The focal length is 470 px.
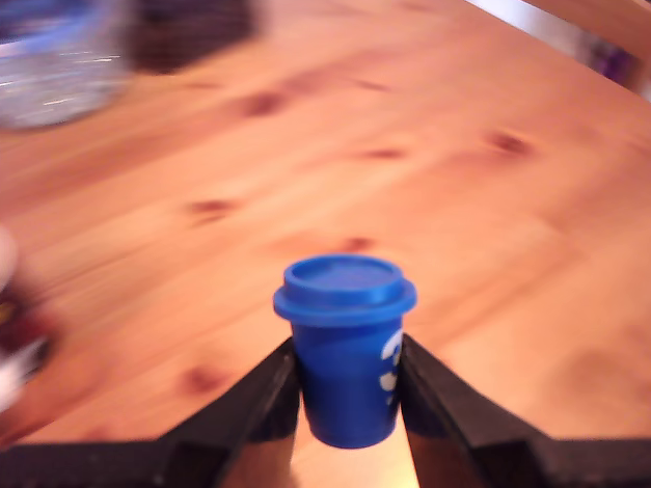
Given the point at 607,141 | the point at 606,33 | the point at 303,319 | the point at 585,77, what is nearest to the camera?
the point at 303,319

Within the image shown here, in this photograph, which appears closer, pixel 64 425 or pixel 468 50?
pixel 64 425

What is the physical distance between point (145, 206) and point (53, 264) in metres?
0.081

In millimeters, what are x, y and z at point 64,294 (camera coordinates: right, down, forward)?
(-188, 36, 342)

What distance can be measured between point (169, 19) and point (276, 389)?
1.574 ft

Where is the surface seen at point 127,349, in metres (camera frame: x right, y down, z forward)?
(-0.131, 0.070, 0.313)

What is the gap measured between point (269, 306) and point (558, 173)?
0.267 metres

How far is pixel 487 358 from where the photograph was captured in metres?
0.301

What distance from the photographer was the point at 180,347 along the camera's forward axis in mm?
313

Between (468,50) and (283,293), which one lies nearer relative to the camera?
(283,293)

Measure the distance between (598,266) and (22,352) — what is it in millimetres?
391

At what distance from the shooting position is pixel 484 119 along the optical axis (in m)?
0.449

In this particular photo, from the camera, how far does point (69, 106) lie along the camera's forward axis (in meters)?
0.463

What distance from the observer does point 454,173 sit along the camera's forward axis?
40.5cm

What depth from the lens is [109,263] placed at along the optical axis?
0.358 metres

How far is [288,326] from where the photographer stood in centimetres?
31.9

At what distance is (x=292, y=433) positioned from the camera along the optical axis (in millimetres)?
118

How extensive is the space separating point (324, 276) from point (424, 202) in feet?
0.924

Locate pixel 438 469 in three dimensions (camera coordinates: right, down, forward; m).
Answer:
(0.022, 0.043, 0.091)

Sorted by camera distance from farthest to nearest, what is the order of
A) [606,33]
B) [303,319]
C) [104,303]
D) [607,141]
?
[606,33] > [607,141] > [104,303] > [303,319]

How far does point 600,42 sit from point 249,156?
435 mm

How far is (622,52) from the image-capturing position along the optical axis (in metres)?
0.538

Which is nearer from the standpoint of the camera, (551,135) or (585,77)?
(551,135)
